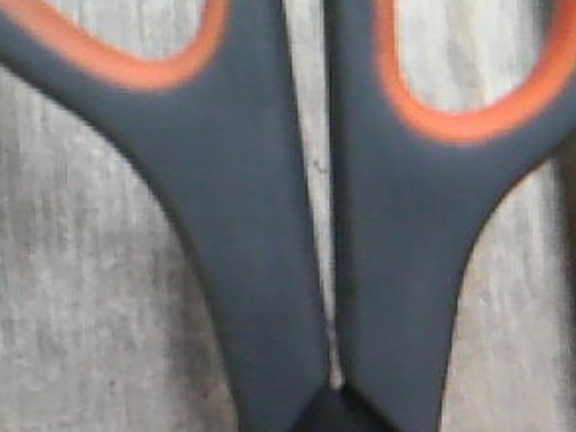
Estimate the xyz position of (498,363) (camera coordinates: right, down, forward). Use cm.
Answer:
(4.3, 3.0, 19.4)

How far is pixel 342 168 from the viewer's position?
4.22 inches

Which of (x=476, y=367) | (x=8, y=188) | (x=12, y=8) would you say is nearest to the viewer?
(x=12, y=8)

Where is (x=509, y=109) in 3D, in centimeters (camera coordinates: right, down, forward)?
(2.5, -1.2, 10.7)

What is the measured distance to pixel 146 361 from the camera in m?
0.171

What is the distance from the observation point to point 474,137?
10.6 cm

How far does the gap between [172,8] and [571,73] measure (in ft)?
0.321

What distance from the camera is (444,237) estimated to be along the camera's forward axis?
0.352 feet

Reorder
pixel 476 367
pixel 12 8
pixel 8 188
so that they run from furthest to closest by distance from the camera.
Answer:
pixel 476 367
pixel 8 188
pixel 12 8

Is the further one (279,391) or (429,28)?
(429,28)

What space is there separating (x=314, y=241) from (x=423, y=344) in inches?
0.67

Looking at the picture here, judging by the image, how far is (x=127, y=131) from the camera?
103 millimetres

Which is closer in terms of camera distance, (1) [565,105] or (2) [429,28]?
(1) [565,105]

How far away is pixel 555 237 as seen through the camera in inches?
8.04

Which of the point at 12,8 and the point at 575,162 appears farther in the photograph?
the point at 575,162

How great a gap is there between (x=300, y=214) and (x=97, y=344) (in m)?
0.074

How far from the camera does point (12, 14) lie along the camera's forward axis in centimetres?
10.0

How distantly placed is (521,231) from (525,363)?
0.091 ft

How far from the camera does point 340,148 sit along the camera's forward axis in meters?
0.107

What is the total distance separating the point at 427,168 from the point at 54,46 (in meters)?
0.041

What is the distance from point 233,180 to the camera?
0.105m

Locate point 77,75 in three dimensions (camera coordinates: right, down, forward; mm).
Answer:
(-22, -14, 102)
